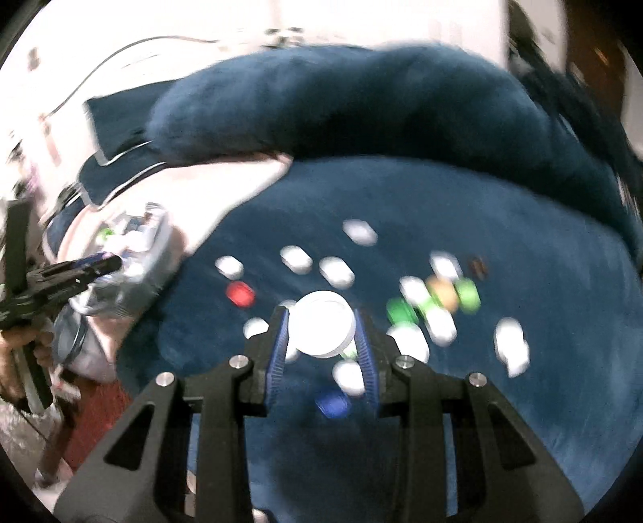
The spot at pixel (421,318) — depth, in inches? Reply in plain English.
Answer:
Measured from the camera, the spot at pixel (421,318) is 9.9 in away.
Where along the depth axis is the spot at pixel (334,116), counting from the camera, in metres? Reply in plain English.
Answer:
The camera sees the spot at pixel (334,116) at a depth of 0.468 m.
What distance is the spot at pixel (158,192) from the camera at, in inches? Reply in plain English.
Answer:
Relative to the camera, the spot at pixel (158,192) sits at a depth of 22.7 in.
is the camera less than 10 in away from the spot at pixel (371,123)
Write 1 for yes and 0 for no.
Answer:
0
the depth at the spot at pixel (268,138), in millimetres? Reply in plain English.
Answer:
Looking through the camera, the spot at pixel (268,138) is about 556 mm away.
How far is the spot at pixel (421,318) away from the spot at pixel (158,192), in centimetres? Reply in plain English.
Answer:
Measured in 3D, the distance from the spot at pixel (421,318) to the spot at pixel (158,192) is 69.3 cm.
